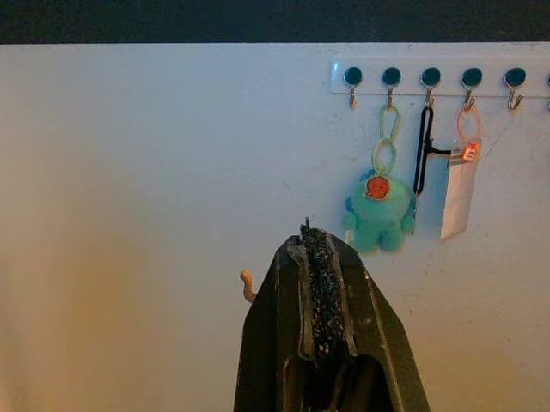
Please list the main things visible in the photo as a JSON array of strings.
["gripper", "hook rack", "teal plush keychain", "black strap", "pale tag with an orange loop", "small curved orange-brown object", "pale wall or board"]
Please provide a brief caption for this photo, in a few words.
Gripper facing items hung on hooks
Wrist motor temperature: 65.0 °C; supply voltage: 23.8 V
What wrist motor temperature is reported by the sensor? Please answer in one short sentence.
The reported wrist motor temperature is 65.0 °C.
What depth would a depth sensor at the camera report for pixel [506, 51]? No need to be exact.
Approx. 305 mm
Quick one: depth of the plush keychain at [379, 211]? No need to be exact.
Approx. 338 mm
Is the gap between the camera and the hook rack at [430, 76] smaller than 200 mm?
Nope
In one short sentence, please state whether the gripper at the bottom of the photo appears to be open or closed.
The gripper appears to be closed.
Pixel [360, 38] or pixel [295, 196], which one's closer?
Pixel [360, 38]
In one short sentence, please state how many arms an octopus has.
An octopus has eight arms.
